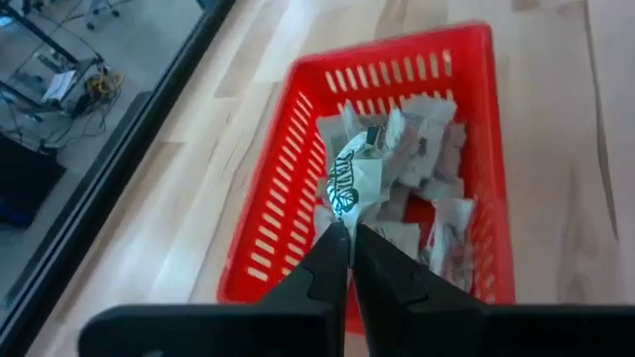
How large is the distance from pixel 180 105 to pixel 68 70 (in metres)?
3.131

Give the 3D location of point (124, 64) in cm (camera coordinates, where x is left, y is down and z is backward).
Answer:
(161.6, -96.2, -262.6)

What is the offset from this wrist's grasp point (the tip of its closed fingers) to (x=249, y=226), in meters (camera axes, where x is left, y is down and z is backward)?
(0.044, 0.003, -0.045)

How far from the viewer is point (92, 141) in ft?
7.151

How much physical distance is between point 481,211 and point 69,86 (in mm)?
3214

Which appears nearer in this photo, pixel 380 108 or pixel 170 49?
pixel 380 108

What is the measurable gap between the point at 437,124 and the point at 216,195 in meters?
0.168

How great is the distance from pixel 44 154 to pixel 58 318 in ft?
7.796

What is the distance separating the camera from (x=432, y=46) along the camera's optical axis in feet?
0.562

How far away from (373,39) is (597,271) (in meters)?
0.223

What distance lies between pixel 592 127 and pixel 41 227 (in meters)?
2.497

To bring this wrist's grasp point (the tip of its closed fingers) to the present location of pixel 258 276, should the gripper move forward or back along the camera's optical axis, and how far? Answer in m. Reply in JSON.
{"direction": "forward", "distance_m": 0.047}

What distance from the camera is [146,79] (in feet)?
7.676

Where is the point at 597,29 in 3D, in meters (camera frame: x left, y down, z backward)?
(-0.171, -0.094, -0.196)

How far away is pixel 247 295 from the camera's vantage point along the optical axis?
144mm

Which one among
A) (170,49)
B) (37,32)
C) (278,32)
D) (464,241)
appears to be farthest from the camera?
(37,32)

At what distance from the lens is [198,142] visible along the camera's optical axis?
0.295m

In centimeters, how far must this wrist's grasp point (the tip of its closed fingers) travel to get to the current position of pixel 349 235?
1.3

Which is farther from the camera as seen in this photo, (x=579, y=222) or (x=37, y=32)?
(x=37, y=32)

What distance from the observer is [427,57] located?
177 mm

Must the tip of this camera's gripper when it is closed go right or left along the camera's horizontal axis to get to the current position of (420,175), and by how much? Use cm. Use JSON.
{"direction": "right", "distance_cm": 4.2}

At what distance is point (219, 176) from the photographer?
261 mm

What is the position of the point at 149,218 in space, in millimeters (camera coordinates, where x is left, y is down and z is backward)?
(143, 31, -268)

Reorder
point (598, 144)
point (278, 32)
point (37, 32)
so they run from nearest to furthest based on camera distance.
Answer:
point (598, 144) → point (278, 32) → point (37, 32)

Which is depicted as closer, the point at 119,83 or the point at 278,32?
the point at 278,32

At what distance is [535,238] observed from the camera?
6.01 inches

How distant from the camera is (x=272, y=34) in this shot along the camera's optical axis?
34.2 centimetres
